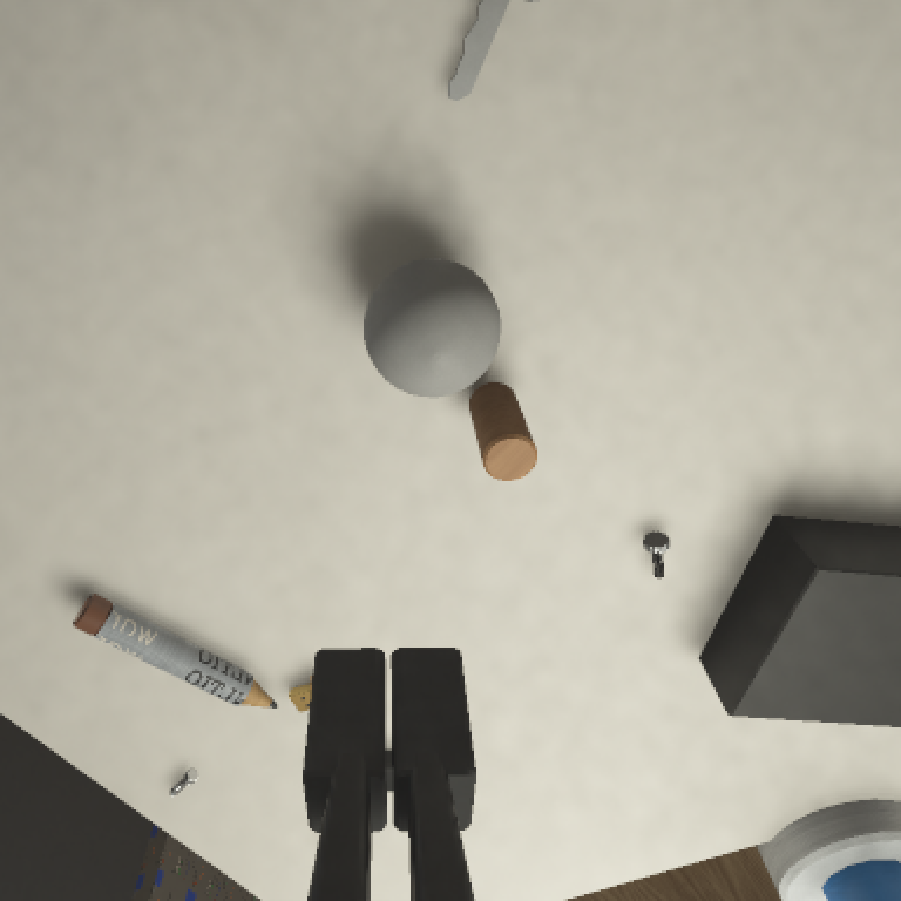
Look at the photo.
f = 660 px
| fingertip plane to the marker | 12.1 cm. |
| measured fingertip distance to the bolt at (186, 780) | 28.5 cm. |
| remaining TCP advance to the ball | 10.0 cm. |
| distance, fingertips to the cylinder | 11.1 cm. |
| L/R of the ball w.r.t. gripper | Right. |
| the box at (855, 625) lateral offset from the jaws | 17.2 cm to the right. |
